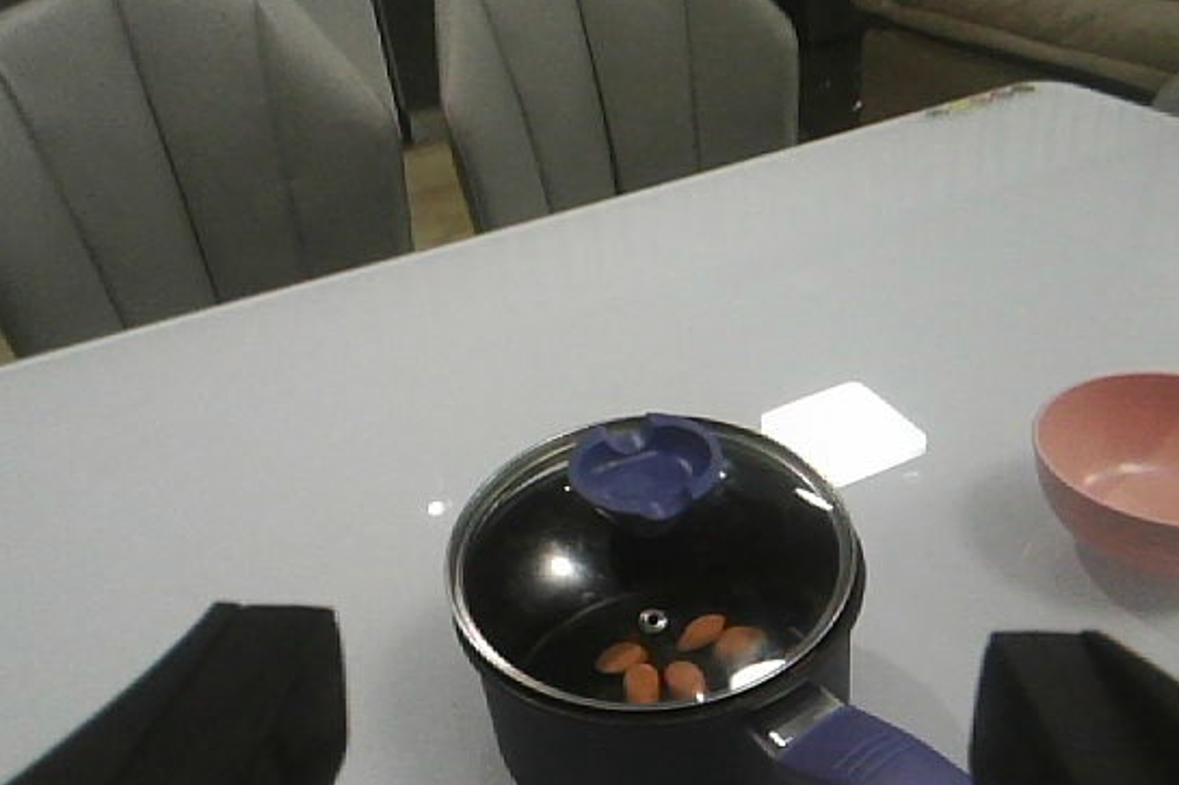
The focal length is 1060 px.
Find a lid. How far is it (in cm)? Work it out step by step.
Position in the image: (650, 561)
Endpoints: (448, 562), (855, 562)
Apparent size = 855 - 448 = 407 px
Actual size ≈ 16.5 cm
Distance = focal length * actual size / apparent size = 1060 * 16.5 / 407 = 43.0 cm
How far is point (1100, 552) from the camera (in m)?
0.540
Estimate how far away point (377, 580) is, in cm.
57.1
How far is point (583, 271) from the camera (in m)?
0.860
